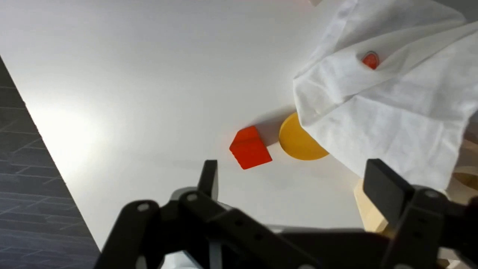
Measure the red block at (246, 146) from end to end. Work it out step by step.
Physical size ~ 4.9 cm
Endpoints: (238, 131), (257, 165)
Apparent size = sqrt((257 - 238)**2 + (165 - 131)**2) = 39 px
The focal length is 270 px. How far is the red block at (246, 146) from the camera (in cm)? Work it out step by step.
Distance from the camera = focal length * physical size / apparent size = 270 * 4.9 / 39 = 33.9 cm
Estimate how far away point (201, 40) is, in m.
0.287
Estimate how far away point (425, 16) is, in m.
0.225
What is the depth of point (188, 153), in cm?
38.7
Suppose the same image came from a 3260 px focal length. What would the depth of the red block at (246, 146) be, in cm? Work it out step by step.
Distance from the camera = focal length * physical size / apparent size = 3260 * 4.9 / 39 = 409.6 cm
